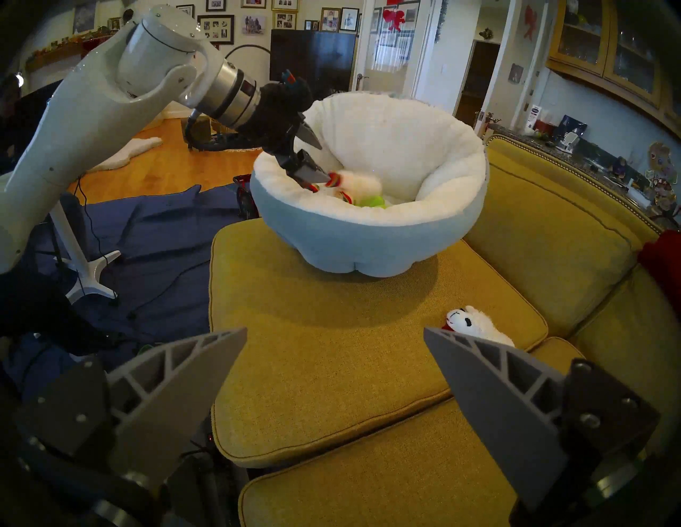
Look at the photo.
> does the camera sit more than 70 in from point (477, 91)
Yes.
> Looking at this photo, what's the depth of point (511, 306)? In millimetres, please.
Approx. 537 mm.
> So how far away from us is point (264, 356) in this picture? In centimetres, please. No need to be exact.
Approx. 40 cm.
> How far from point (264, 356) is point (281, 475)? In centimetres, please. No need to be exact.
Approx. 17 cm.
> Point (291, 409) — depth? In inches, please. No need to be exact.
Approx. 14 in.
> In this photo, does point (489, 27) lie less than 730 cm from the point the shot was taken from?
Yes.
